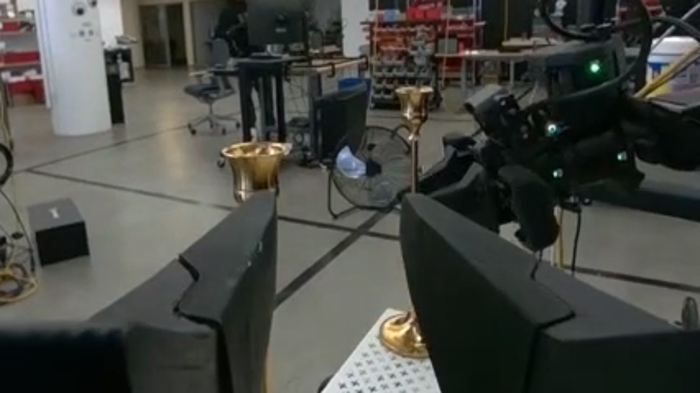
gap fingertips the squat amber-gold holder seen at x=398, y=332 - 437 millimetres
